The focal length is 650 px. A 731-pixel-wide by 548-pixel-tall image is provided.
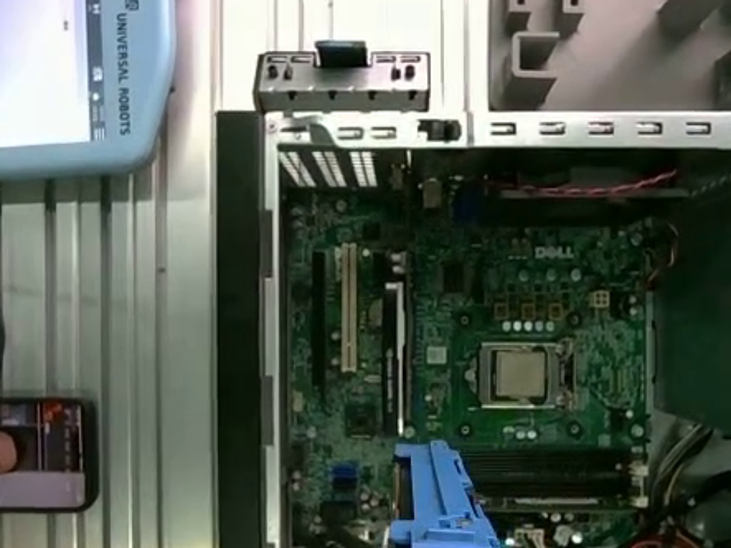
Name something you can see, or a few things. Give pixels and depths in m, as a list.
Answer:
- motherboard (504, 354): 0.431 m
- pendant (10, 40): 0.460 m

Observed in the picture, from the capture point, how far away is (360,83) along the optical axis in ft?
1.112

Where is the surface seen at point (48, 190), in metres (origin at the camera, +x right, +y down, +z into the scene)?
(-0.225, -0.058, 0.482)

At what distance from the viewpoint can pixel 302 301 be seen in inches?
17.62

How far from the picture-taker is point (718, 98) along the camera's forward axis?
453mm

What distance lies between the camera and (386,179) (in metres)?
0.418

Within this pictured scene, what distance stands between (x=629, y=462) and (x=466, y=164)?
240 millimetres

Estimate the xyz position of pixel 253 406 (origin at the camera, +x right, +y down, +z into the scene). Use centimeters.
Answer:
(-5.0, 5.9, 29.0)

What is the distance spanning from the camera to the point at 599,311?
0.436m

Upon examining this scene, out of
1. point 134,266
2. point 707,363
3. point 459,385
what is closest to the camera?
point 707,363

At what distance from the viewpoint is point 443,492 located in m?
0.169

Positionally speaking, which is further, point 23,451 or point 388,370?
point 23,451

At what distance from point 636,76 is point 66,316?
0.437m

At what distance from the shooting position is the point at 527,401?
42.6cm

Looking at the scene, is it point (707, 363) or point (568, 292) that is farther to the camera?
point (568, 292)

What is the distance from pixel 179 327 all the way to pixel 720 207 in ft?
1.167

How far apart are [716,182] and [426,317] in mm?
194

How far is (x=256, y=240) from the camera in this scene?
0.298 m
